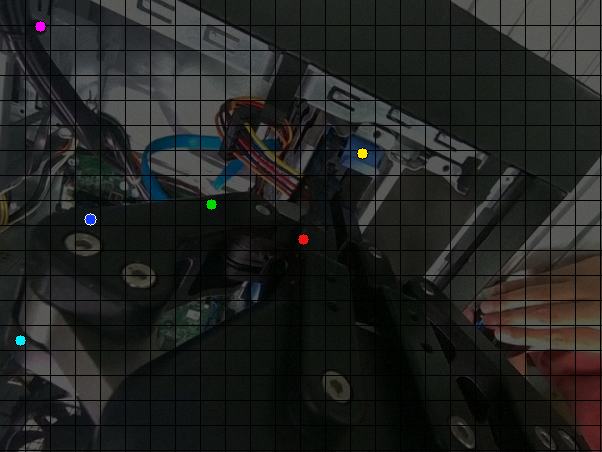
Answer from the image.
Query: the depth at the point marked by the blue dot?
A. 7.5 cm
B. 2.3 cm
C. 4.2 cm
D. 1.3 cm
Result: A
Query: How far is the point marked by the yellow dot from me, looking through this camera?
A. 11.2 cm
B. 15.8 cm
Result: B
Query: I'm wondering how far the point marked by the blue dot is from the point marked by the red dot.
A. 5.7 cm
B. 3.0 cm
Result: A
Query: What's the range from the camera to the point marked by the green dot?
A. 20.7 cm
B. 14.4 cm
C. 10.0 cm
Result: C
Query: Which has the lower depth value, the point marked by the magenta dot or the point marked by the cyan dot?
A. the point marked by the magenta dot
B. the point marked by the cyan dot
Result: B
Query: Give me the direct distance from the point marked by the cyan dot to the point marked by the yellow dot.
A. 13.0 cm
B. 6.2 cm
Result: A
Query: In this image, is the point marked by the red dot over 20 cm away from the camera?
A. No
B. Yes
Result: A
